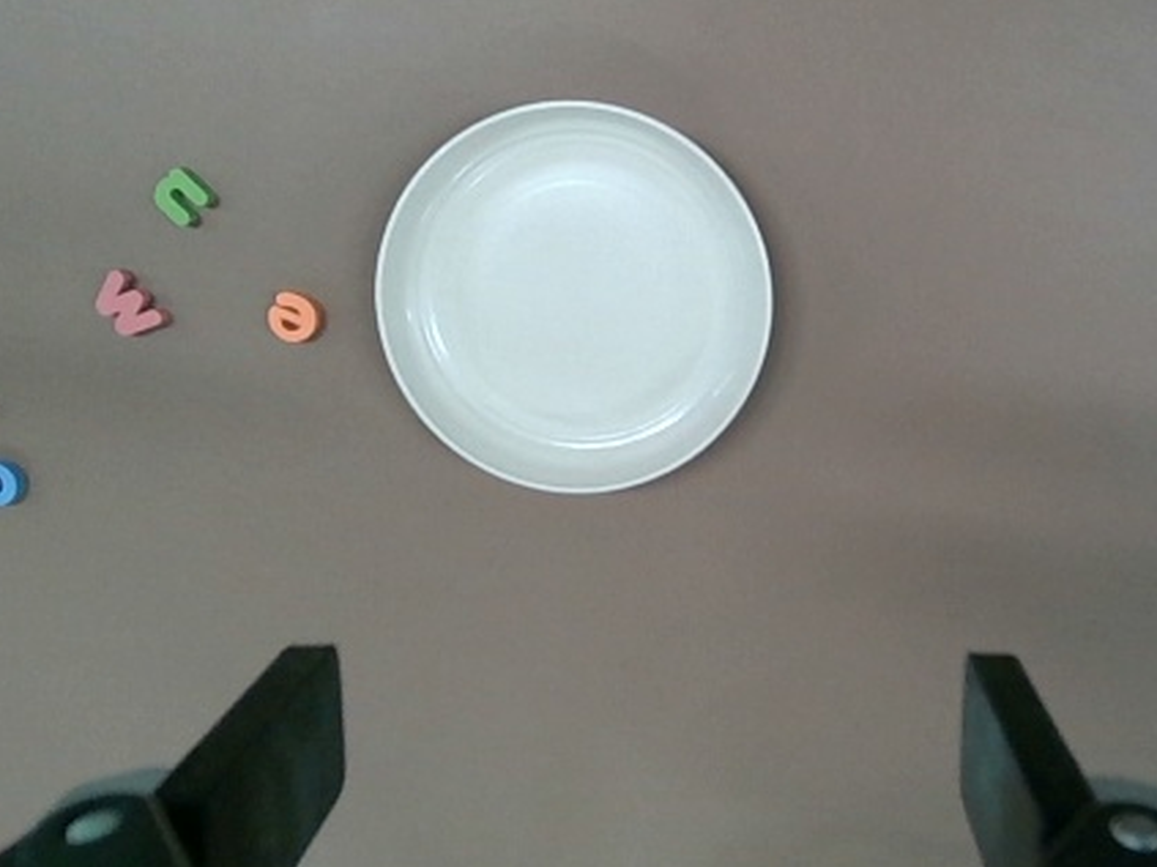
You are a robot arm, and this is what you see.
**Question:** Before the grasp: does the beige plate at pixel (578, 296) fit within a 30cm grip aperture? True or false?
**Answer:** True.

